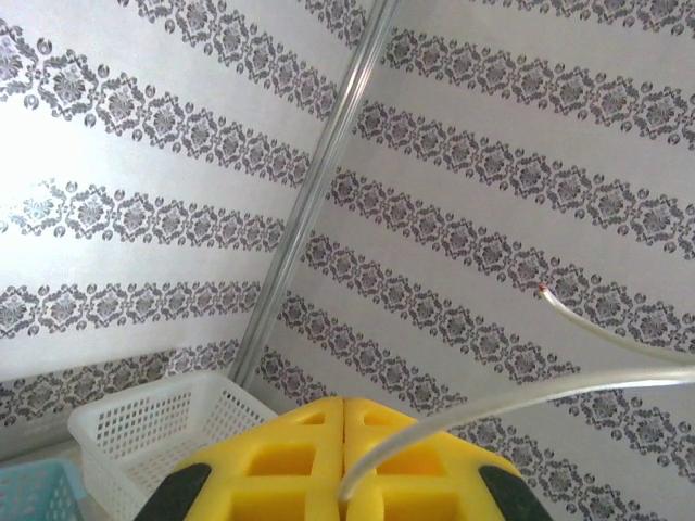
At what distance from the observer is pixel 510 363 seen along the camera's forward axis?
0.676 metres

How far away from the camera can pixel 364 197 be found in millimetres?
800

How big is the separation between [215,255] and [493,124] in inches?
20.00

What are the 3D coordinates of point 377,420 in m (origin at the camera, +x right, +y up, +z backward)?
(0.007, -0.030, -0.082)

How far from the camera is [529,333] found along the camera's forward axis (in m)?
0.663

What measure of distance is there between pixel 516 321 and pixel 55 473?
644 millimetres

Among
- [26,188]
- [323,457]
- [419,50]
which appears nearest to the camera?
[323,457]

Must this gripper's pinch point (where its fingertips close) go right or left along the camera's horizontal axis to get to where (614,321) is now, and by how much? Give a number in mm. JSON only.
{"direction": "right", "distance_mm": 392}

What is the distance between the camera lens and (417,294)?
75.0 centimetres

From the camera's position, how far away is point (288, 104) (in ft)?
2.325

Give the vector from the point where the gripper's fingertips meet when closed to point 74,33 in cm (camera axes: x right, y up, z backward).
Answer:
(-26.9, 26.7, -33.2)

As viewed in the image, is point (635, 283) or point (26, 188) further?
point (635, 283)

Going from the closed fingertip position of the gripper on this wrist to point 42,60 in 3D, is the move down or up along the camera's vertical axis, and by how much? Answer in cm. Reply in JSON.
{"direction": "up", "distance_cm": 23.4}

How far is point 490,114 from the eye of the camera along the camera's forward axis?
2.263 feet

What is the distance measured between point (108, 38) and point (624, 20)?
67.6 centimetres

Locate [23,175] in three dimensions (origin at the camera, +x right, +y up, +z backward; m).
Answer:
(-0.333, 0.093, -0.444)

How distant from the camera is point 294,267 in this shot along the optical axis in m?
0.870

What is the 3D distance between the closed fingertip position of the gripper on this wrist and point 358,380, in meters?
0.736

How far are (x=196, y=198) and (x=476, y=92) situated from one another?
18.95 inches

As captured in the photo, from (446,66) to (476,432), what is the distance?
0.616 meters

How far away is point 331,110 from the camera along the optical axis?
0.799m

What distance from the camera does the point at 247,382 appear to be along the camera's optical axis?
3.025ft

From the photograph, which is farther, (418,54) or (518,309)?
(418,54)

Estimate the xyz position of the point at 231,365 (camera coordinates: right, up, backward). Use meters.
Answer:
(-0.231, -0.216, -0.910)

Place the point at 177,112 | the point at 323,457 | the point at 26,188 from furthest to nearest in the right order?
the point at 177,112 > the point at 26,188 > the point at 323,457

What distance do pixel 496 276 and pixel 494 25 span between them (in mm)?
406

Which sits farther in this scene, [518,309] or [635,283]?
[518,309]
